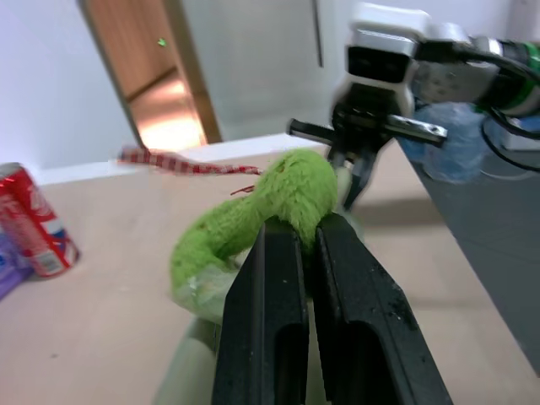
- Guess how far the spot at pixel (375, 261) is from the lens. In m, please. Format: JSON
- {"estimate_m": 0.070}
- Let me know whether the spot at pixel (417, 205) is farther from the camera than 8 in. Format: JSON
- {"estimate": true}
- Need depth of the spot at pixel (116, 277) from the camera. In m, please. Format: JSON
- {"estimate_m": 0.387}
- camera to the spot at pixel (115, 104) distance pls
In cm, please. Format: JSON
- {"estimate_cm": 108.6}
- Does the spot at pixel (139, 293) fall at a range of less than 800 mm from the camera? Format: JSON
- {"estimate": true}
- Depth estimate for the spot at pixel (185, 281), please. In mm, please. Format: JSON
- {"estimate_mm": 116}
